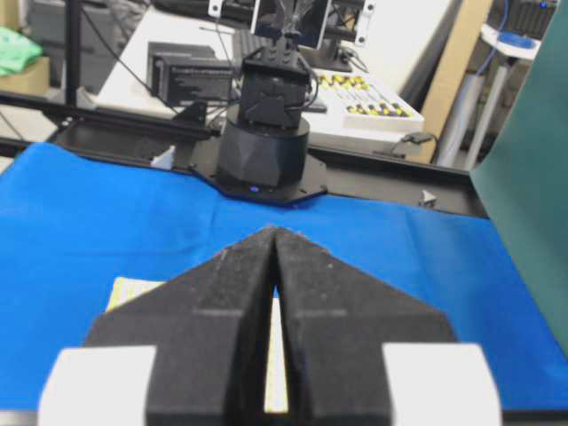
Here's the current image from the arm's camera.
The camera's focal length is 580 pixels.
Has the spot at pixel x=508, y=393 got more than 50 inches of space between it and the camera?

no

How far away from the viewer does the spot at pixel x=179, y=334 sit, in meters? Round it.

0.08 meters.

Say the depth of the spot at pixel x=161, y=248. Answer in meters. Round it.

It's roughly 0.67 meters from the lens.

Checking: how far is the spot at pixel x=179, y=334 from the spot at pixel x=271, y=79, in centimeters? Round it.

Looks like 68 centimeters.

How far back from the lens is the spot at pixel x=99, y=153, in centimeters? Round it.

Maybe 86 centimeters.

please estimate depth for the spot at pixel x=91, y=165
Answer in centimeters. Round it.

I'd say 83 centimeters.

